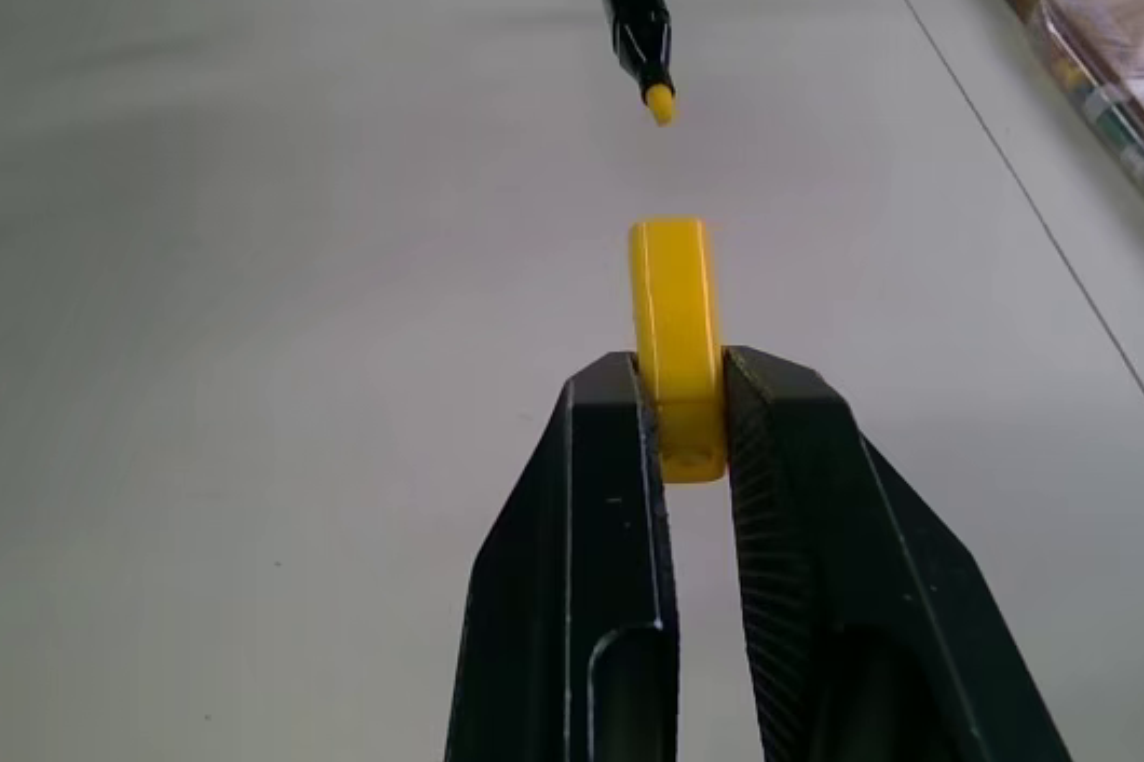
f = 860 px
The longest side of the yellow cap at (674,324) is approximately 3.2 cm.
